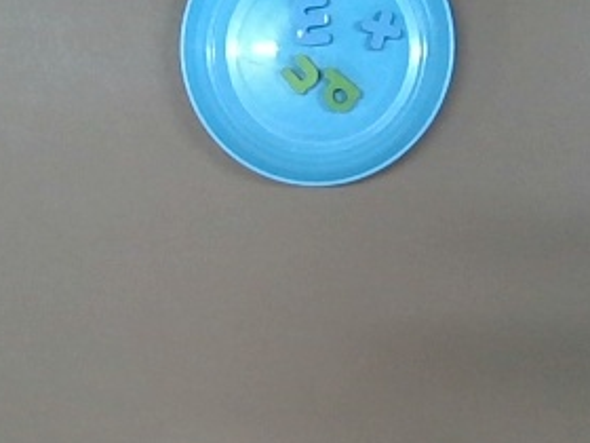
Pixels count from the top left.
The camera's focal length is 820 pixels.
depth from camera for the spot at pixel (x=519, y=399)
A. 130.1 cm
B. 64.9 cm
B. 64.9 cm

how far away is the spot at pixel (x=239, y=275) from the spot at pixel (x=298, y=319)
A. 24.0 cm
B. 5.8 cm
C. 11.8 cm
B. 5.8 cm

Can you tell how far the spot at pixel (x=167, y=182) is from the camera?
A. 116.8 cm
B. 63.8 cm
B. 63.8 cm

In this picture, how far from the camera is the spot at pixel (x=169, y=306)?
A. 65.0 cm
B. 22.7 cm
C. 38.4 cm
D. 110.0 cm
A. 65.0 cm

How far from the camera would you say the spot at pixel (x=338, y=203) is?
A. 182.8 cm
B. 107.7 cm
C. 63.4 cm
C. 63.4 cm

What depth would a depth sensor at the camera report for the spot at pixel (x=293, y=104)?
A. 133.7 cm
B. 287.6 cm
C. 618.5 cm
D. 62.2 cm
D. 62.2 cm

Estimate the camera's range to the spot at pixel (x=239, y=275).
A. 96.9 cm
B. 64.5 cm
B. 64.5 cm

